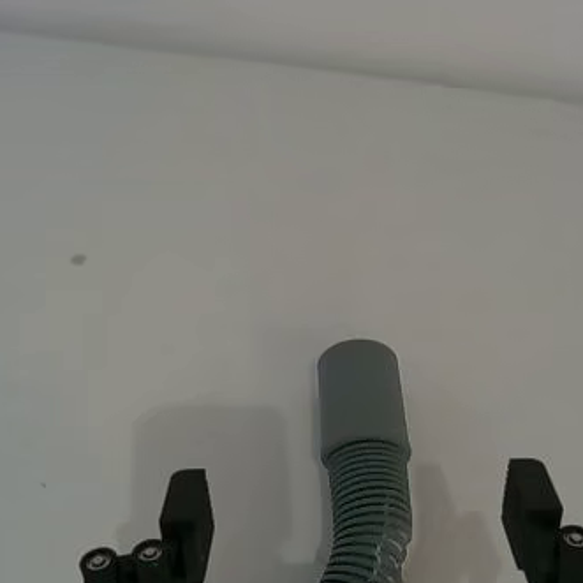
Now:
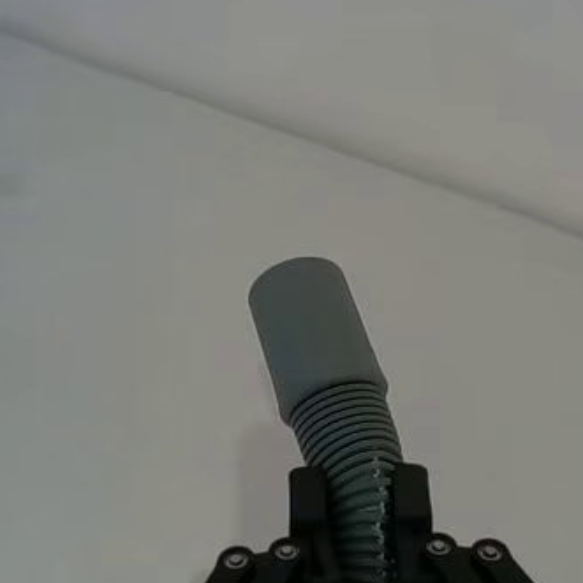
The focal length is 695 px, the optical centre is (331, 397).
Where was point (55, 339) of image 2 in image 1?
out of view
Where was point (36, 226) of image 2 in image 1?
out of view
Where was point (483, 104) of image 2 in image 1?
out of view
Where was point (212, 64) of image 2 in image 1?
out of view
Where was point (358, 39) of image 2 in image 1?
out of view
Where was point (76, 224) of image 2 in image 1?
out of view
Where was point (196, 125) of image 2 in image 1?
out of view
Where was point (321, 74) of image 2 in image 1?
out of view
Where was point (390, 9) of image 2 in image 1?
out of view
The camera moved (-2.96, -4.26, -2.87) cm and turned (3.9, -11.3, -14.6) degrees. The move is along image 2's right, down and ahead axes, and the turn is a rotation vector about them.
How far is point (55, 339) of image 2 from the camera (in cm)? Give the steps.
In image 1: out of view, so can't triangulate
Depth by eye: about 34.7 cm
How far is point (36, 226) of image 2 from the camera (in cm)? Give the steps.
In image 1: out of view, so can't triangulate
Depth by eye: about 39.8 cm
